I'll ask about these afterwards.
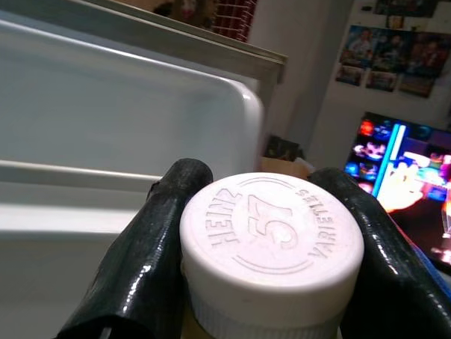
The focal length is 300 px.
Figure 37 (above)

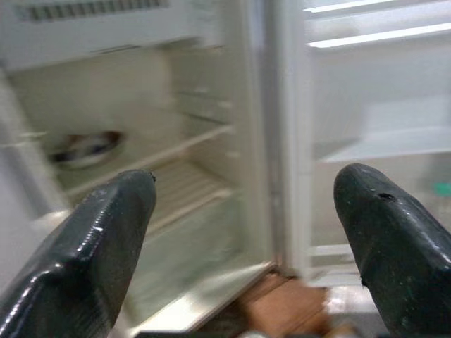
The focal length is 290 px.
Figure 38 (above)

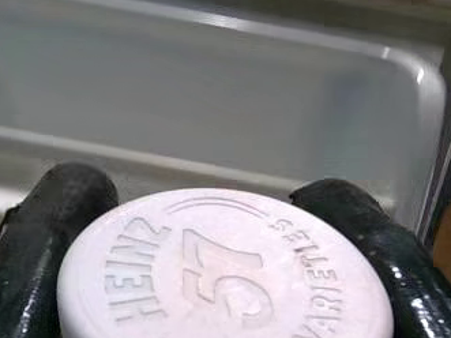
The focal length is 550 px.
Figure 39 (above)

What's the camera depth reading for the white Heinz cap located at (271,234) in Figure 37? around 6.1 centimetres
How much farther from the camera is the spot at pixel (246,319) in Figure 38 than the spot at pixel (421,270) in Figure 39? 78.4 centimetres
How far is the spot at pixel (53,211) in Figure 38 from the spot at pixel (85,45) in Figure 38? around 26.2 centimetres
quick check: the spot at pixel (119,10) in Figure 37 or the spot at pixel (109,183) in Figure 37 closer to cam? the spot at pixel (109,183) in Figure 37
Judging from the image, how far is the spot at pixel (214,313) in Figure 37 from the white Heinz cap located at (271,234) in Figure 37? around 1.9 centimetres
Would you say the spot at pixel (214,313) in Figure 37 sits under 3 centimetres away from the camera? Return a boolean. false
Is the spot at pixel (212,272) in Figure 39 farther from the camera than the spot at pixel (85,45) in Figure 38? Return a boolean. false
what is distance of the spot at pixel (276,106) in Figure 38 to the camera around 55.7 centimetres
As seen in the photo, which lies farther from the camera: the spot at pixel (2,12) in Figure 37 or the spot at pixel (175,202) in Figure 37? the spot at pixel (2,12) in Figure 37
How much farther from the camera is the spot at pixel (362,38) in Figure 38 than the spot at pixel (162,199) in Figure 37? 35.6 centimetres
